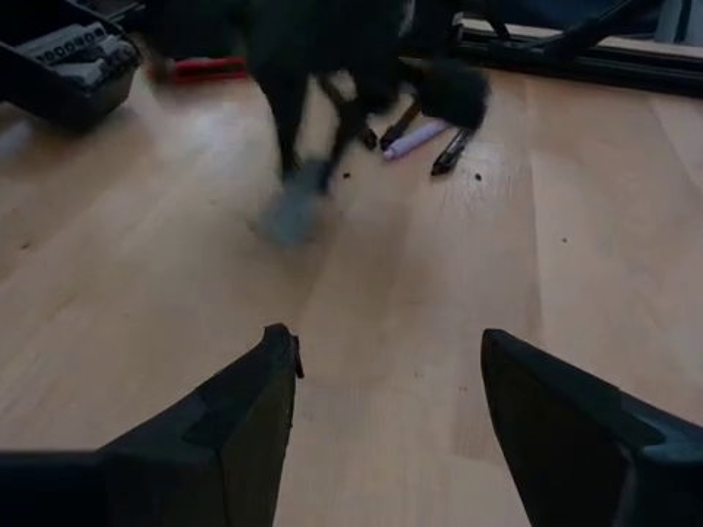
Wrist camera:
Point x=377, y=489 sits 19.3 centimetres from the camera.
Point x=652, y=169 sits 39.5 centimetres from the camera.
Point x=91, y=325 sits 24.5 centimetres from the camera.
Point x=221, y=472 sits 6.0 centimetres from the camera.
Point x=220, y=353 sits 23.7 centimetres from the camera.
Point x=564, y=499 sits 7.3 centimetres from the camera.
